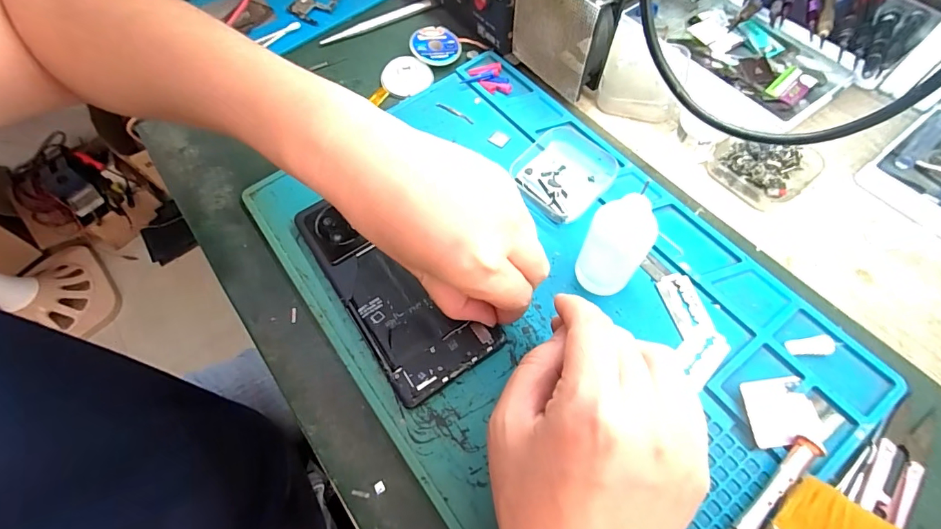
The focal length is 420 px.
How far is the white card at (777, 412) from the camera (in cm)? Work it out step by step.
Edge pixels: (740, 384), (822, 446)
True size ≈ 5.7 cm
Apparent size = √((822 - 740)² + (446 - 384)²) = 103 px
Distance from the camera = focal length × true size / apparent size = 420 × 5.7 / 103 = 23.2 cm
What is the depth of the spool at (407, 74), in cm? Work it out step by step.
Edge pixels: (380, 77), (433, 76)
True size ≈ 4.8 cm
Apparent size = √((433 - 380)² + (77 - 76)²) = 53 px
Distance from the camera = focal length × true size / apparent size = 420 × 4.8 / 53 = 38.0 cm
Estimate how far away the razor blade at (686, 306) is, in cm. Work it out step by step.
Edge pixels: (676, 273), (707, 335)
True size ≈ 4.4 cm
Apparent size = √((707 - 676)² + (335 - 273)²) = 69 px
Distance from the camera = focal length × true size / apparent size = 420 × 4.4 / 69 = 26.8 cm
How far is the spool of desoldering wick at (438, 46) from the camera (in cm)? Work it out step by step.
Edge pixels: (408, 46), (462, 46)
True size ≈ 4.8 cm
Apparent size = 462 - 408 = 54 px
Distance from the camera = focal length × true size / apparent size = 420 × 4.8 / 54 = 37.3 cm
